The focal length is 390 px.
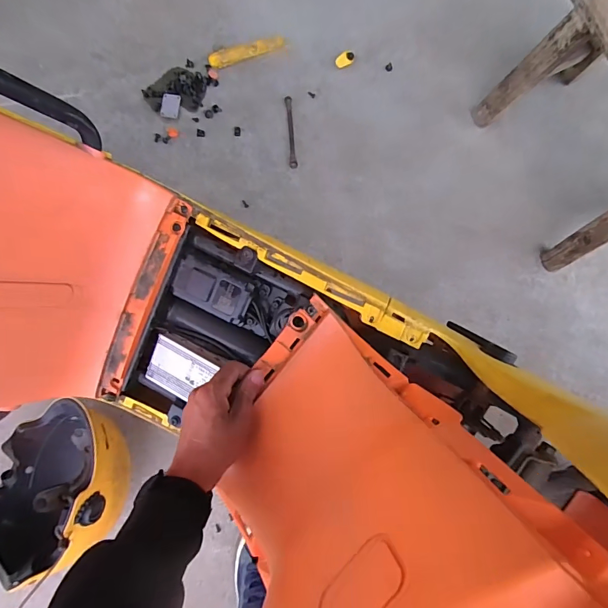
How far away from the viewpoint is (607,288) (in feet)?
2.316

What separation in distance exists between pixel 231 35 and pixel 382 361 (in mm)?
719

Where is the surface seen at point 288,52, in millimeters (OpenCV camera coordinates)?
(-30, -482, 754)

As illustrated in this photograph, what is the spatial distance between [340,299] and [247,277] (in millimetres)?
123

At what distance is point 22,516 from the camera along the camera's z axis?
63.2 cm

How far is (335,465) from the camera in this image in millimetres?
312

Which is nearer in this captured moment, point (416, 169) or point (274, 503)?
point (274, 503)

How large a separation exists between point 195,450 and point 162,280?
0.213 metres

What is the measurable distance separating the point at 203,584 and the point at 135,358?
0.468 metres

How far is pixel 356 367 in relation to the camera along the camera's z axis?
0.400 metres

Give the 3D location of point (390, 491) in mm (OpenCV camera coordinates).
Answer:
(56, 122, 256)

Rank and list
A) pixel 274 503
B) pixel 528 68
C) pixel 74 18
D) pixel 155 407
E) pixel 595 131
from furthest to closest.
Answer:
pixel 74 18
pixel 595 131
pixel 528 68
pixel 155 407
pixel 274 503

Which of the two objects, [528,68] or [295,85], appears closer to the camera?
[528,68]

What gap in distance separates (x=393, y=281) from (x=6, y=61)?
866mm

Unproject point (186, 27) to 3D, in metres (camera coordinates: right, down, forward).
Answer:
(-0.232, -0.546, 0.776)

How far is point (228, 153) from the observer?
753 millimetres

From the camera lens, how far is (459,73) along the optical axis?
2.435ft

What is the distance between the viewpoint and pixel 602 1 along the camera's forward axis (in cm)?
46.6

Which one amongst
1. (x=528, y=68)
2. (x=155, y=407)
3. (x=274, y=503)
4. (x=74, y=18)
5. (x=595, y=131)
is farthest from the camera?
(x=74, y=18)

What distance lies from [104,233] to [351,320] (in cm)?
29.2

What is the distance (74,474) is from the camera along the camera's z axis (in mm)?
683

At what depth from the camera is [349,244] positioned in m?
0.725

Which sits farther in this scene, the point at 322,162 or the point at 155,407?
the point at 322,162
